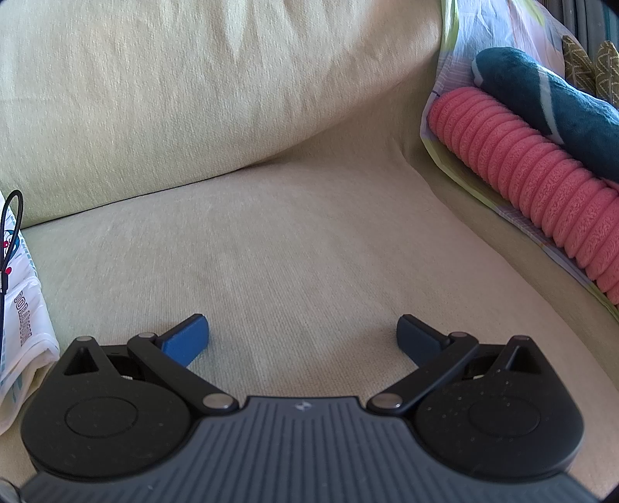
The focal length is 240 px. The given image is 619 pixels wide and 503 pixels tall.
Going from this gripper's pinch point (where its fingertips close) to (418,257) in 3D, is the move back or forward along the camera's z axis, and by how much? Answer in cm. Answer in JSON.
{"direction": "forward", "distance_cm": 4.7}

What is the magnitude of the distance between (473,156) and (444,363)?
31.7 cm

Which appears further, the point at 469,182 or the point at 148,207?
the point at 469,182

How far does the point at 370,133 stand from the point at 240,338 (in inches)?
13.62

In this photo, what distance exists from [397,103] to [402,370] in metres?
0.379

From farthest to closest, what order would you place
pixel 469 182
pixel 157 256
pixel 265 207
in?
pixel 469 182
pixel 265 207
pixel 157 256

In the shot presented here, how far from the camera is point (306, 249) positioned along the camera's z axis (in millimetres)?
171

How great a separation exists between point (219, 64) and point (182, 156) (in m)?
0.110

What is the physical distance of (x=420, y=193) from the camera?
27.8 cm

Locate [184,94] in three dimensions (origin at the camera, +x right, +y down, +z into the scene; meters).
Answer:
(-0.125, -0.168, 0.173)

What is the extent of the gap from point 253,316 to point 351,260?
0.078m

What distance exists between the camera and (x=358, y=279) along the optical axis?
6.01 inches

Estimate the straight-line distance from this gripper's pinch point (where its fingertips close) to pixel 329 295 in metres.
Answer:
0.023

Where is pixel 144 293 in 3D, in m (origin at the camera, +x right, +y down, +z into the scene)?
(-0.107, 0.022, 0.129)

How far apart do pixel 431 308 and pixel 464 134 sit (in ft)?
0.904

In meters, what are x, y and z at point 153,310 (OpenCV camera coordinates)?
(-0.095, 0.031, 0.121)

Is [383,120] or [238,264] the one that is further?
[383,120]

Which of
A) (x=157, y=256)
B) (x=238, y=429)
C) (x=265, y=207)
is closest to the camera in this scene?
(x=238, y=429)

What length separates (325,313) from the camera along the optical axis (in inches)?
5.22

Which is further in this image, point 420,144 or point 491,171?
point 420,144

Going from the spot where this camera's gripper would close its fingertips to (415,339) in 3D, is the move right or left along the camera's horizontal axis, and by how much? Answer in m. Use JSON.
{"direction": "right", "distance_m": 0.049}

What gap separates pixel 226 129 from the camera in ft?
0.700

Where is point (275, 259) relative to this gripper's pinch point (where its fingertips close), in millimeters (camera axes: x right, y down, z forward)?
(-23, -37, 32)

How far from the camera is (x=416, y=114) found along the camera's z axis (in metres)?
0.322

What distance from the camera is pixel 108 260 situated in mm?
144

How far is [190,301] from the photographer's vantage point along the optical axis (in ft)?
0.424

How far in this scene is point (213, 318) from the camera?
124 mm
